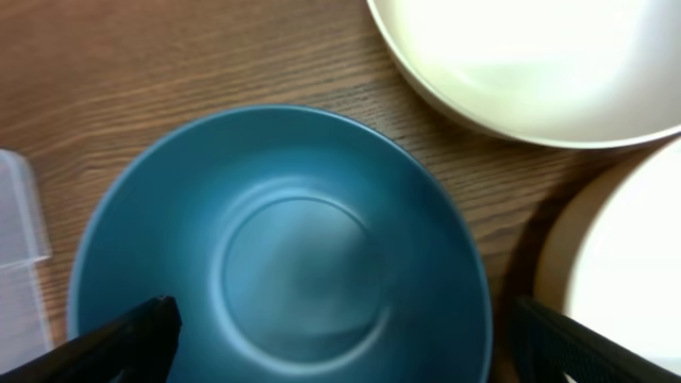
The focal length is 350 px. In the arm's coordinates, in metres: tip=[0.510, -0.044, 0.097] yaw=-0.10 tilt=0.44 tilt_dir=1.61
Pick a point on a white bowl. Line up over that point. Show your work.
White bowl: pixel (551, 72)
Where the gripper would land: (349, 254)
Offset right in the image ≈ 0.109 m
Offset up in the image ≈ 0.099 m
Image right, in the arm's axes = (cos(yaw), sin(yaw)) = (cos(-0.10), sin(-0.10)) = (0.995, -0.100)
Image up, in the arm's axes = (-sin(yaw), cos(yaw)) = (0.100, 0.995)
Move = offset right * image right + offset up * image up = 0.109 * (0.995, -0.100) + 0.099 * (0.100, 0.995) = (0.118, 0.088) m
Target = tip + move = (0.510, -0.044) + (0.118, 0.088) = (0.628, 0.044) m
Length of the move = sqrt(0.118^2 + 0.088^2) = 0.147 m
Lined up to begin with (within 0.02 m)? 0.147 >= 0.02, so no
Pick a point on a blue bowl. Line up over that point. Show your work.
Blue bowl: pixel (275, 219)
Where the gripper would land: (349, 254)
Offset right in the image ≈ -0.043 m
Offset up in the image ≈ 0.019 m
Image right, in the arm's axes = (cos(yaw), sin(yaw)) = (cos(-0.10), sin(-0.10)) = (0.995, -0.100)
Image up, in the arm's axes = (-sin(yaw), cos(yaw)) = (0.100, 0.995)
Move = offset right * image right + offset up * image up = -0.043 * (0.995, -0.100) + 0.019 * (0.100, 0.995) = (-0.041, 0.023) m
Target = tip + move = (0.510, -0.044) + (-0.041, 0.023) = (0.469, -0.021) m
Length of the move = sqrt((-0.041)^2 + 0.023^2) = 0.047 m
Lined up to begin with (within 0.02 m)? 0.047 >= 0.02, so no
